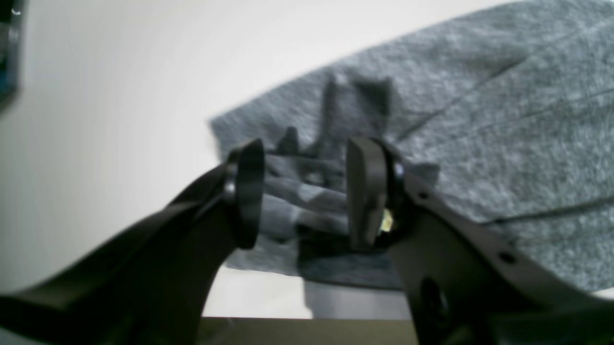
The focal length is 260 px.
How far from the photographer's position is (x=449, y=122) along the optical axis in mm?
148

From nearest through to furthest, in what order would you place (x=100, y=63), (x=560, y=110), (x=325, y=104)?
(x=560, y=110), (x=325, y=104), (x=100, y=63)

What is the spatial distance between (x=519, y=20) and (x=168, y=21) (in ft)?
0.88

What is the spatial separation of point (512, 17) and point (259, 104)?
0.16 m

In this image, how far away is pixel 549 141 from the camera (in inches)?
5.11

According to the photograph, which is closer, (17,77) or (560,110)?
(560,110)

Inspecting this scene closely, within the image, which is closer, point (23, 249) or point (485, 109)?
point (485, 109)

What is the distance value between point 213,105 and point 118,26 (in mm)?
157

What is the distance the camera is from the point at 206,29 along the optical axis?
0.22 m

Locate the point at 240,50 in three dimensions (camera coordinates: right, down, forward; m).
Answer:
(-0.057, -0.099, 0.206)

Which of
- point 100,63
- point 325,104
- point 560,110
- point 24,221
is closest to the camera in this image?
point 560,110

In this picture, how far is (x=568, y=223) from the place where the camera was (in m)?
0.13

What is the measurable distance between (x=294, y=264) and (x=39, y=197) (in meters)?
0.42

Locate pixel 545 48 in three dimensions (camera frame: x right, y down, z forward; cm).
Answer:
(11.3, -6.2, 12.4)

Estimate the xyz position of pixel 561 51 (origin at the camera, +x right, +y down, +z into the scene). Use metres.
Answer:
(0.119, -0.059, 0.121)

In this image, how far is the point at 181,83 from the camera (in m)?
0.24

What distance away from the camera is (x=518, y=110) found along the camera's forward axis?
0.437 feet

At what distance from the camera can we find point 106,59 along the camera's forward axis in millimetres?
281

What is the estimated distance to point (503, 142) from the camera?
0.14 m

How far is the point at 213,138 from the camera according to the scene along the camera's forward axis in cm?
22.5

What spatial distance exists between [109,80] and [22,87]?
224 mm

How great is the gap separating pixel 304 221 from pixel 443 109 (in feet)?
0.37

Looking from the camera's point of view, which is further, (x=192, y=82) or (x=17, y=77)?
(x=17, y=77)
